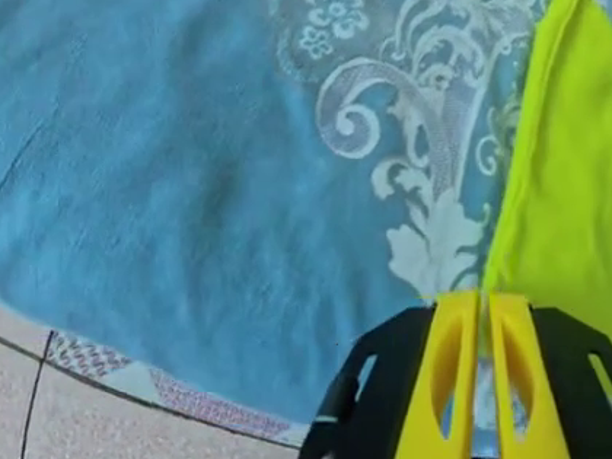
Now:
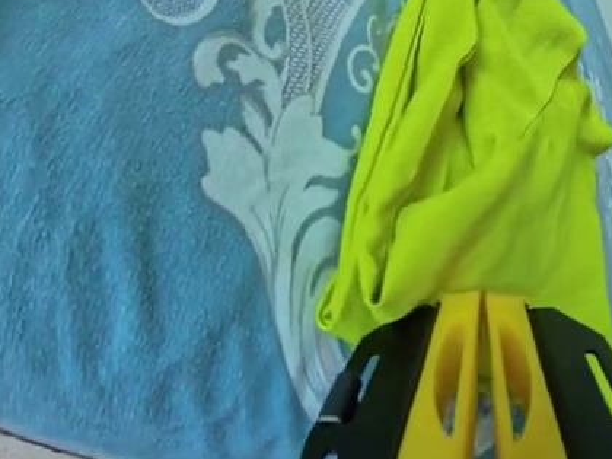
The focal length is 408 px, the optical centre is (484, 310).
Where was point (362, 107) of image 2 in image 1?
[490, 186]
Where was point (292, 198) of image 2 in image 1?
[446, 265]
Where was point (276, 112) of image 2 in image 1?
[431, 206]
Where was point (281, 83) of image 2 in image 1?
[432, 184]
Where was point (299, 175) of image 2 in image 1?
[449, 248]
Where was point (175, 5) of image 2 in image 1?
[352, 143]
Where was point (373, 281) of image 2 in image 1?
hidden
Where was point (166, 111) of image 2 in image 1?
[361, 221]
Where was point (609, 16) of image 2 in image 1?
out of view
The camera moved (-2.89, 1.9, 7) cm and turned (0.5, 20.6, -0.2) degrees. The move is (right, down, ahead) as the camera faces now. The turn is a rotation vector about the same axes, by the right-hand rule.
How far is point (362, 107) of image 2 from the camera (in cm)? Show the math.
Match in image 1: (490, 186)
Lens distortion: too large to triangulate
Depth by eye: about 17.6 cm
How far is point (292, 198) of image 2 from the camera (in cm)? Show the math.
Match in image 1: (446, 265)
Lens distortion: too large to triangulate
Depth by eye: about 14.3 cm
